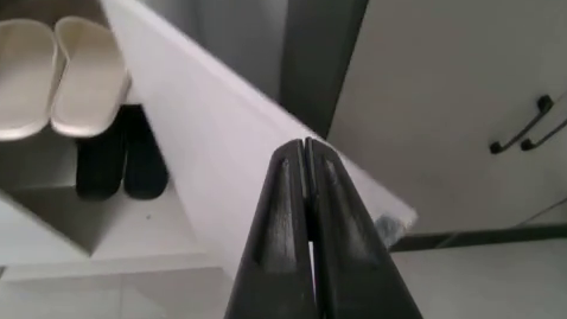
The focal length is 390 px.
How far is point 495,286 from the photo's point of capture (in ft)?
3.488

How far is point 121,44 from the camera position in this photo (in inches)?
13.38

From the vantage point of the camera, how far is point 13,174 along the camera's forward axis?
27.33 inches

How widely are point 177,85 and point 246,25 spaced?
1.486 ft

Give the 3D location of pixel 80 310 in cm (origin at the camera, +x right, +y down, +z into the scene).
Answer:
(-51.8, 38.3, 96.2)

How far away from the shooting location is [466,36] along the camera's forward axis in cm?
37.4

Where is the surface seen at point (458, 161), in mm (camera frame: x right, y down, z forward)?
(271, 3, 605)

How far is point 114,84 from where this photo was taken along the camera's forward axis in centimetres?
49.9

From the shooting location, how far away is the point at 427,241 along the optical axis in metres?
1.023

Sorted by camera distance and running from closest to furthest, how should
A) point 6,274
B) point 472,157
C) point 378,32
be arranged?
point 378,32 → point 472,157 → point 6,274

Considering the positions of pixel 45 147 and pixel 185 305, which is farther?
pixel 185 305

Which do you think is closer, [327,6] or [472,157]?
[327,6]

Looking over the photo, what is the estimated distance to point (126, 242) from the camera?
89.3cm

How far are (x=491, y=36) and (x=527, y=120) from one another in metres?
0.200

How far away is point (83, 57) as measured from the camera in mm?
509

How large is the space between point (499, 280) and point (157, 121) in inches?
41.49

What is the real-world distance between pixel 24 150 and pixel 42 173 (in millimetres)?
62

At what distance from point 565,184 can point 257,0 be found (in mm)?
669

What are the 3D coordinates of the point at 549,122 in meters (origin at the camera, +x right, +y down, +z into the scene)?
(0.361, -0.050, 0.531)

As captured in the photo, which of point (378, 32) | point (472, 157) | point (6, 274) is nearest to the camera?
point (378, 32)

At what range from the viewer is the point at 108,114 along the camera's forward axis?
47.8cm

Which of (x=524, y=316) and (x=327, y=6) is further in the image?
(x=524, y=316)

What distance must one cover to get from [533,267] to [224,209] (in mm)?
1041
